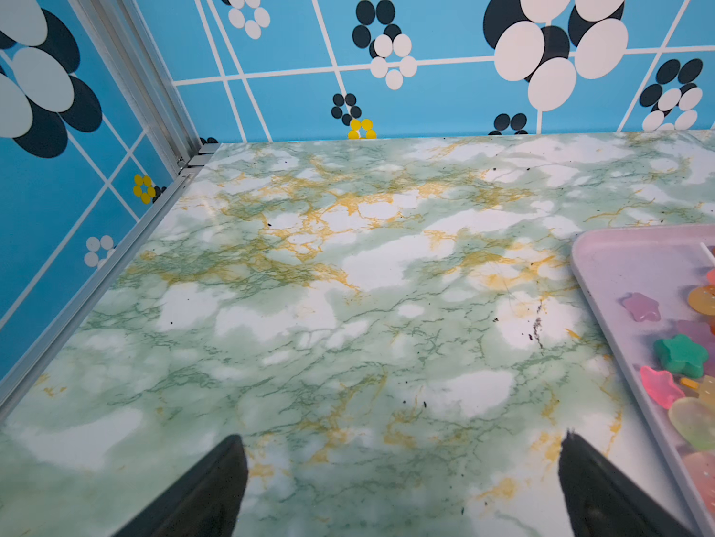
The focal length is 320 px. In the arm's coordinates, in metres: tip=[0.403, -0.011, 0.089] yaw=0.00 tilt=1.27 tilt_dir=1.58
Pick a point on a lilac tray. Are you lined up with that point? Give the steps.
Lilac tray: pixel (652, 261)
Where the gripper would land if lowered vertically: (401, 513)
Offset right in the image ≈ 0.194 m
Offset up in the image ≈ 0.145 m
Image right, in the arm's axes = (cos(yaw), sin(yaw)) = (cos(0.00), sin(0.00)) = (1.000, 0.000)
Image up, in the arm's axes = (-sin(yaw), cos(yaw)) = (0.000, 1.000)
Move = offset right × image right + offset up × image up = 0.194 × (1.000, 0.000) + 0.145 × (0.000, 1.000) = (0.194, 0.145) m
New position = tip + move = (0.403, -0.011) + (0.194, 0.145) = (0.597, 0.134) m
Length of the move = √(0.194² + 0.145²) = 0.242 m
Lined up (within 0.02 m)? 0.242 ≥ 0.02, so no
